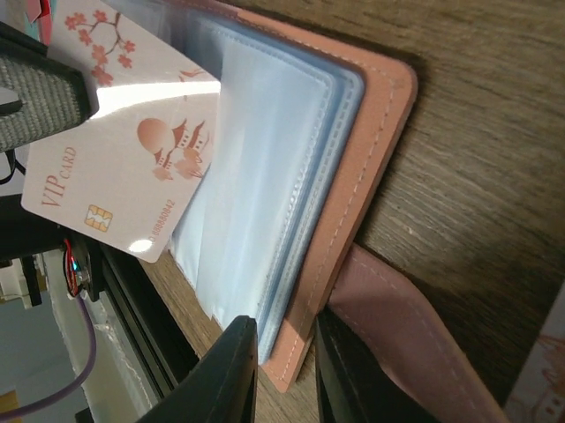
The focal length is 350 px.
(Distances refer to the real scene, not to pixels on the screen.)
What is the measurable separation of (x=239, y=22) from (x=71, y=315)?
580 mm

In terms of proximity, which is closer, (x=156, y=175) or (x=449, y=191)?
(x=449, y=191)

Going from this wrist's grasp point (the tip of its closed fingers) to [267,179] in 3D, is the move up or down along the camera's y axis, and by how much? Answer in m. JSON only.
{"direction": "up", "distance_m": 0.043}

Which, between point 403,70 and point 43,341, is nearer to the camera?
point 403,70

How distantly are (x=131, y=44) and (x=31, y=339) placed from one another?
158.58 inches

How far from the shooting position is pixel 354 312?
0.280ft

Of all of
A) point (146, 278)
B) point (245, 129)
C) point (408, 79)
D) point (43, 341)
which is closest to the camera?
point (408, 79)

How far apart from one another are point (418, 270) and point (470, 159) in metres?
0.025

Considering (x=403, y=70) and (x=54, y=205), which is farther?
(x=54, y=205)

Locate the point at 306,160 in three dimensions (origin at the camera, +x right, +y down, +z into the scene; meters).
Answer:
(0.006, -0.012, 0.078)

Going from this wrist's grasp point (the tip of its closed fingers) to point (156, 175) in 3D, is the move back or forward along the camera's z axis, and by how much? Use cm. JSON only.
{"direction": "forward", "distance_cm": 2.1}

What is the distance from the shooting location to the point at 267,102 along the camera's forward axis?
84 millimetres

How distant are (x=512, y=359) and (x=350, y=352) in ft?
0.095

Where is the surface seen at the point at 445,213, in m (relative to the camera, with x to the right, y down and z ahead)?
(0.031, 0.000, 0.065)

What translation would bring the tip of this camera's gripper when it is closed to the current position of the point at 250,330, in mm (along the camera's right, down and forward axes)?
(-9, -5, -10)

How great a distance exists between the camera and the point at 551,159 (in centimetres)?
5.2

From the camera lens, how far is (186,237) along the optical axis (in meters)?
0.133

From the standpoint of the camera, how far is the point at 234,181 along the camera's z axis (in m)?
0.100

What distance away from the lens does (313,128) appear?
0.075 metres

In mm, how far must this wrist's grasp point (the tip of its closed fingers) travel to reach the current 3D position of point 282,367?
21

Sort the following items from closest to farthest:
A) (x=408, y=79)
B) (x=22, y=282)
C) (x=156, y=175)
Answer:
(x=408, y=79) → (x=156, y=175) → (x=22, y=282)

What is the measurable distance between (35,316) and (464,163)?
4140 mm

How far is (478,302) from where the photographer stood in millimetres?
64

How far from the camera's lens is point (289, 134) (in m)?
0.080

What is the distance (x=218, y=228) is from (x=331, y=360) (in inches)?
2.23

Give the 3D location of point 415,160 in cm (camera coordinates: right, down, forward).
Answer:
(2.7, -1.0, 6.8)

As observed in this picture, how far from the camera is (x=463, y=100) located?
5.9cm
